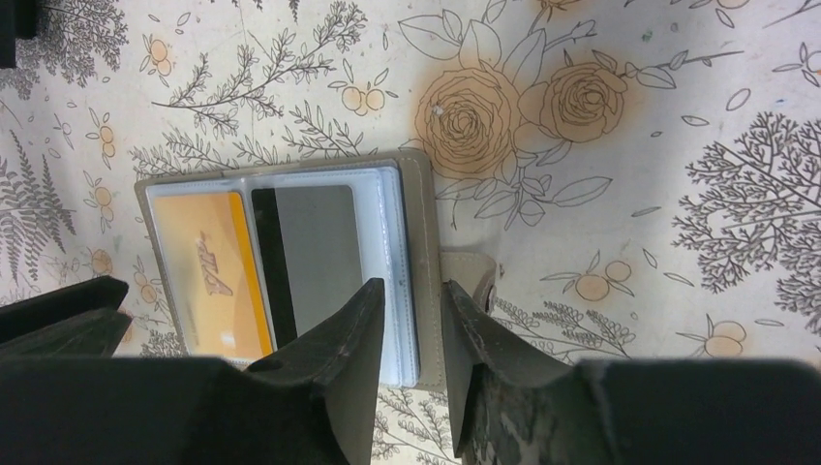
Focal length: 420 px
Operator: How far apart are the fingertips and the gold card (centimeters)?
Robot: 11.5
